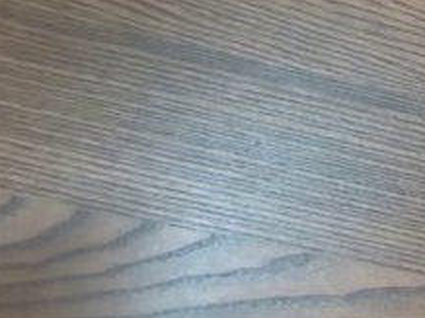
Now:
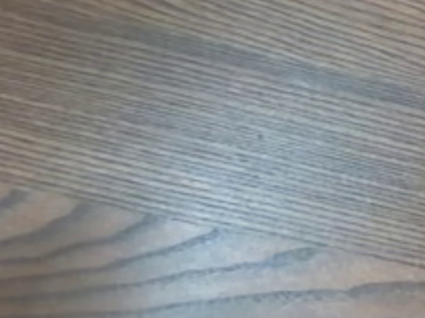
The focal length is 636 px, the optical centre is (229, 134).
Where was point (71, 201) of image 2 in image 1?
[69, 208]
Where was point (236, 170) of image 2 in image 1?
[234, 176]
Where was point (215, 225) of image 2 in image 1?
[213, 231]
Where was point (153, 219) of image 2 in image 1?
[151, 225]
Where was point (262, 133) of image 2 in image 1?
[259, 139]
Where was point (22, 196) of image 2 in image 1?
[21, 202]
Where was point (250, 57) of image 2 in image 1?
[247, 64]
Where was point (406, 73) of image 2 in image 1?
[402, 79]
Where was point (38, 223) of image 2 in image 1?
[36, 229]
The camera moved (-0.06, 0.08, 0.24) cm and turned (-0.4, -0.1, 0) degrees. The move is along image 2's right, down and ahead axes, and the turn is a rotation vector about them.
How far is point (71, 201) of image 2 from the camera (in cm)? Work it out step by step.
Same point in image 1: (69, 208)
Lens distortion: small
With the camera's turn undone = (69, 208) rotated by (0.4, 0.1, 0) degrees = (70, 203)
Disparity in y = 203 - 201 = 2 px, too small to triangulate
Depth by eye ≈ 29.4 cm
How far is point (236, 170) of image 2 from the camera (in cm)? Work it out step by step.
Same point in image 1: (234, 176)
Lens distortion: small
With the camera's turn undone = (234, 176) rotated by (0.4, 0.1, 0) degrees = (235, 172)
Disparity in y = 172 - 170 = 2 px, too small to triangulate
Depth by eye ≈ 31.0 cm
